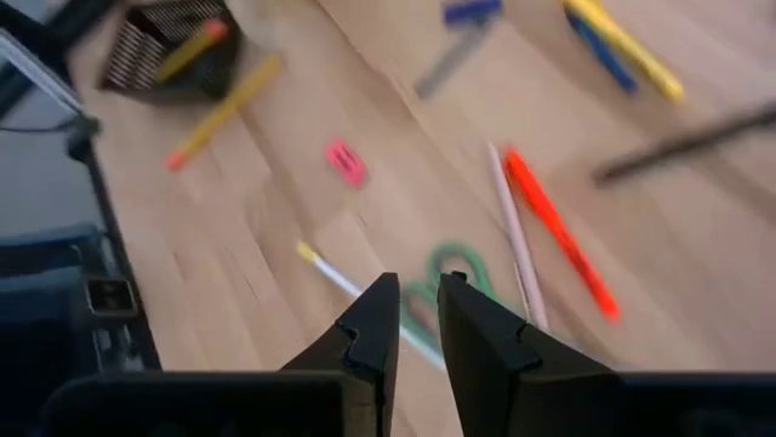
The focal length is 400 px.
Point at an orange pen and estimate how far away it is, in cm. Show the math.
Position in the image: (524, 182)
Endpoints: (505, 157), (617, 320)
Size in pixels = √((617 − 505)² + (320 − 157)²) = 198 px
Actual size ≈ 13.6 cm
Distance = focal length × actual size / size in pixels = 400 × 13.6 / 198 = 27.5 cm
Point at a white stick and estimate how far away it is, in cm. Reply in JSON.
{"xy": [529, 281], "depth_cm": 27.6}
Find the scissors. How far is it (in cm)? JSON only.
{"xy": [418, 290], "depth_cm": 30.3}
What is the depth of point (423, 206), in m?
0.322
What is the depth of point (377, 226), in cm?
33.2
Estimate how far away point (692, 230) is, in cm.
25.2
